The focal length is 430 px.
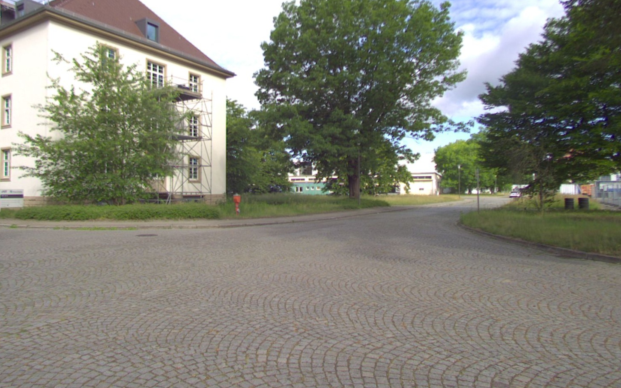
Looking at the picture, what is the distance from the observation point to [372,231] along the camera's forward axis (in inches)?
644

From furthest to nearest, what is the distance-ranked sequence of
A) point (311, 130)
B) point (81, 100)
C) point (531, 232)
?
point (311, 130) → point (81, 100) → point (531, 232)

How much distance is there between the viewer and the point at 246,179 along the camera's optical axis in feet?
165

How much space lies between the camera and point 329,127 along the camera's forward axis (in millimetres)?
30759

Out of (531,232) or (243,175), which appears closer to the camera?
(531,232)

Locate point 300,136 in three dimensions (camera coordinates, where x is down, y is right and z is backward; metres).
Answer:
(-3.83, -0.70, -29.02)

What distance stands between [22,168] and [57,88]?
5613 mm

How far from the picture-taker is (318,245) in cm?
1176

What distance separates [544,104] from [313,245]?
21.1 meters

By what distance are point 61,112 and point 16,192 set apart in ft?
19.8

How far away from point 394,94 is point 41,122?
2562cm

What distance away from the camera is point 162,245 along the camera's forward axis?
11184mm

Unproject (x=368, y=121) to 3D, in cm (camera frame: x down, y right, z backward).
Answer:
(-576, 473, -3546)

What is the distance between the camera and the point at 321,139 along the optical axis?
29.2m

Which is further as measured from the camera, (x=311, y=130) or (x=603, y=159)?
(x=311, y=130)

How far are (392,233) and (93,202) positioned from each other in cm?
1741

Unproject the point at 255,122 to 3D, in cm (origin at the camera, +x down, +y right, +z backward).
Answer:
(-550, -438, -3327)

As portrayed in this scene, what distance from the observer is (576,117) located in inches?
824

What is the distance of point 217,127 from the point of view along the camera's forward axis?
124 feet

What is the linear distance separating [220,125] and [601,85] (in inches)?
1085

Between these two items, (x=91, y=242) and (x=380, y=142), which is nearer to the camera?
(x=91, y=242)

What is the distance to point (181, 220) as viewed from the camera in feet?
65.2

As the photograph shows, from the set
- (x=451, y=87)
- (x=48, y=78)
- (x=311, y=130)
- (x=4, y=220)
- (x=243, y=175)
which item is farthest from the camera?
(x=243, y=175)
